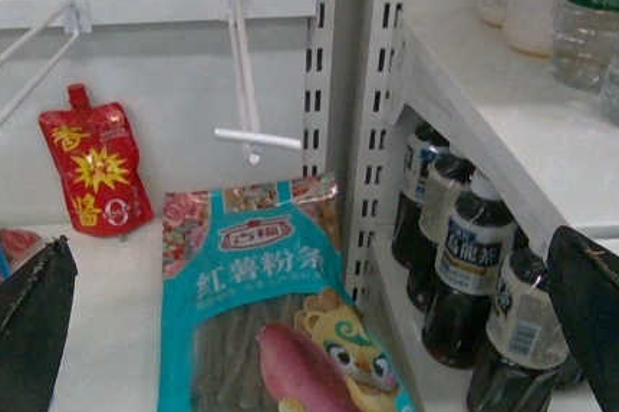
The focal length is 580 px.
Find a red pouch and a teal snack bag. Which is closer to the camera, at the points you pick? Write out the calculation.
Red pouch: pixel (95, 164), depth ≈ 61.9 cm
Teal snack bag: pixel (272, 338), depth ≈ 46.4 cm
Compare the depths: 46.4 < 61.9
Closer: teal snack bag
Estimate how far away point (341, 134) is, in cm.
68.4
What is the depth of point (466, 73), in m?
0.449
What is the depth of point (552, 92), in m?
0.418
